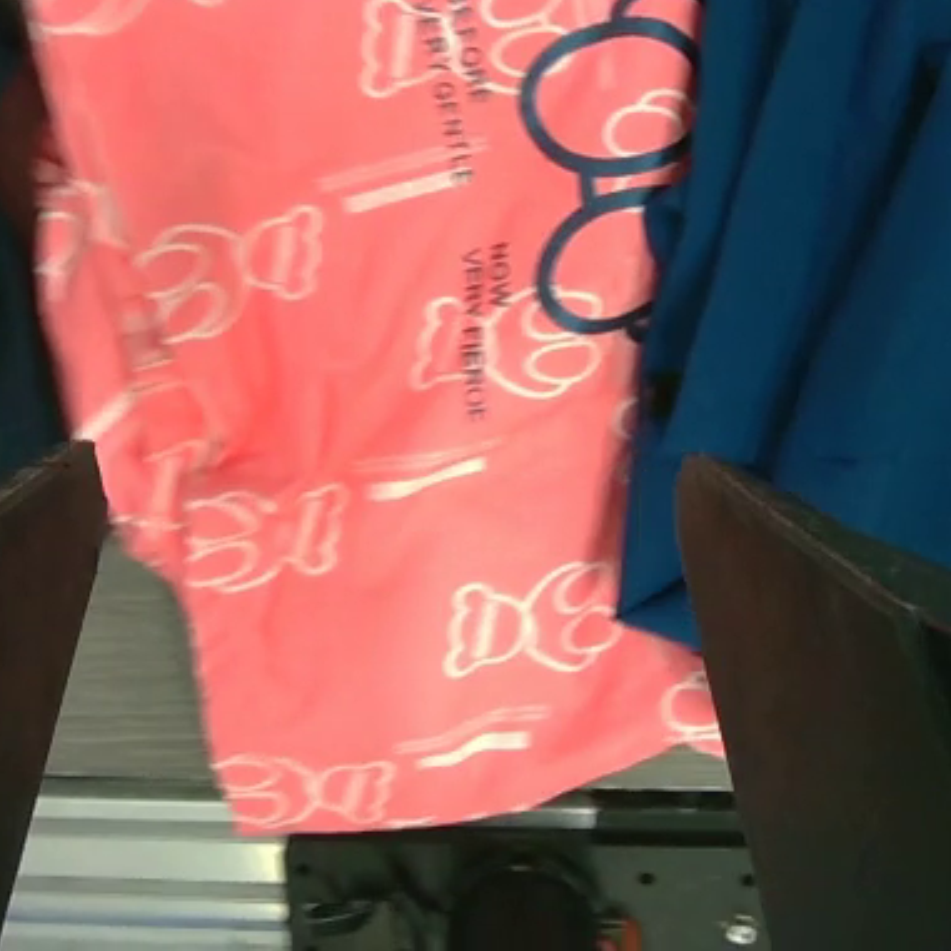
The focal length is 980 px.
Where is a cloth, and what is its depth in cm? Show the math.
Position in the image: (365, 8)
Opposite edges: (39, 294), (648, 281)
Span in the image = √((648 - 39)² + (294 - 281)²) = 609 px
True span ≈ 20.5 cm
Depth = focal length × true span / span in the image = 980 × 20.5 / 609 = 33.0 cm
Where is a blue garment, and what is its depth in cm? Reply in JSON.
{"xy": [927, 315], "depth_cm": 26.6}
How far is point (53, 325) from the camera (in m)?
0.334
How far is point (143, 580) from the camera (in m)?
0.398
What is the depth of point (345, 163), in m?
0.326
